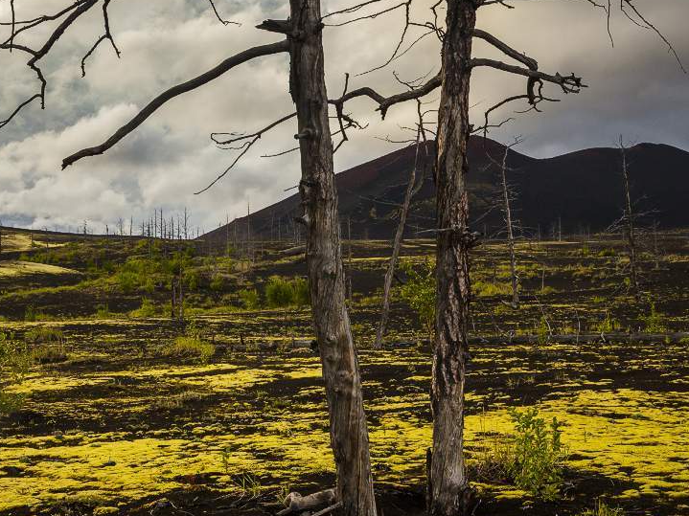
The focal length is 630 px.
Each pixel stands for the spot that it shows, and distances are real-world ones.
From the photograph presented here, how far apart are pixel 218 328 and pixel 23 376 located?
15758 millimetres

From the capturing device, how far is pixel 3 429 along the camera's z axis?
35.7 feet

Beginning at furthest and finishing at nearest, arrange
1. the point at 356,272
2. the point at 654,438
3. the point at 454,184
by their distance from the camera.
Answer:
1. the point at 356,272
2. the point at 654,438
3. the point at 454,184

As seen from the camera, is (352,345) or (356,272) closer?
(352,345)

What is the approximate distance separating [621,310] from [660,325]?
6.75 m

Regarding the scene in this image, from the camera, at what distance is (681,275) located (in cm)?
4432

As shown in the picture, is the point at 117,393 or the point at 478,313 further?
the point at 478,313

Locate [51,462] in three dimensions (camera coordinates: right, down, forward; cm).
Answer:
(-406, 283, 864)

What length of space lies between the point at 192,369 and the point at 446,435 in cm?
1383

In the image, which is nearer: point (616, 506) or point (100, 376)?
point (616, 506)

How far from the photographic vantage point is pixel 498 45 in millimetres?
5307

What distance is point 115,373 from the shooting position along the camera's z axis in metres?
17.4

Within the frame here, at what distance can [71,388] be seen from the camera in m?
15.2

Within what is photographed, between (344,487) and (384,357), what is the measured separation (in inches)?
545

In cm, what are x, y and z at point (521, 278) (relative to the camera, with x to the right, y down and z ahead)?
(1390, 157, 4974)

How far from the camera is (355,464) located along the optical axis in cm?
489

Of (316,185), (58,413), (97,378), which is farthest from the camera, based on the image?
(97,378)

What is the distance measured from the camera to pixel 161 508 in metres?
6.44

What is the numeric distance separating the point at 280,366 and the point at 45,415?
7.41 meters

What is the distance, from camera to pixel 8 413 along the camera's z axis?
39.2 feet

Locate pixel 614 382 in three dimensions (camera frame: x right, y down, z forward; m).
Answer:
(5.67, 2.62, 13.38)

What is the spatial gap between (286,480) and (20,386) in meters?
10.9

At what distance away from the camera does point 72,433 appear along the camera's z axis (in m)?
10.4
